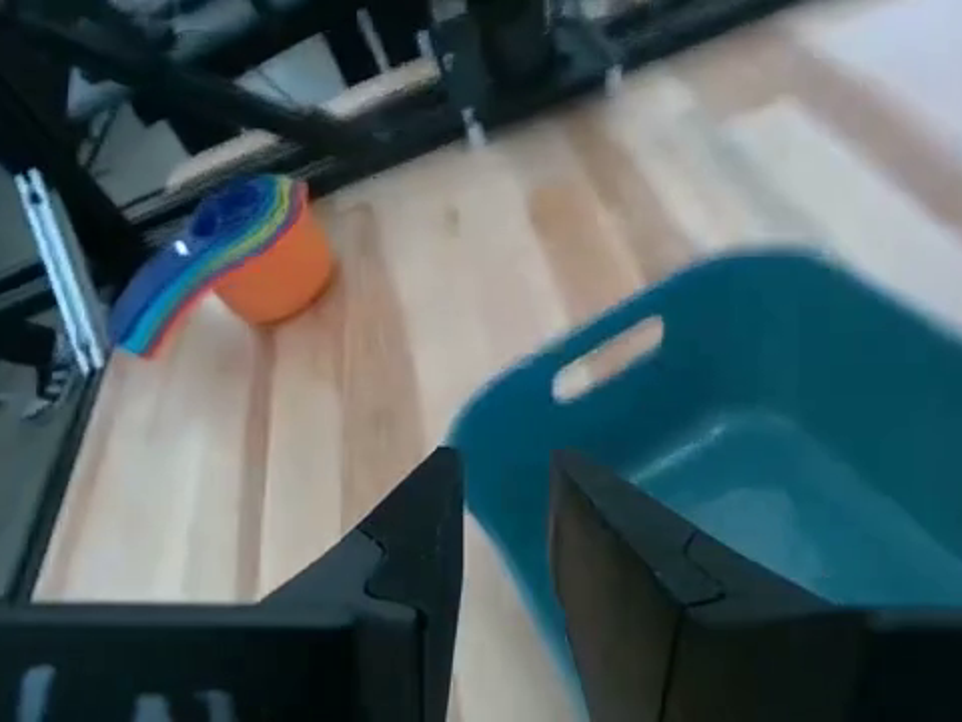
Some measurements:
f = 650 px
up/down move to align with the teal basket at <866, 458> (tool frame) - Down by 57 mm.
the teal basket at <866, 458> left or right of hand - Right.
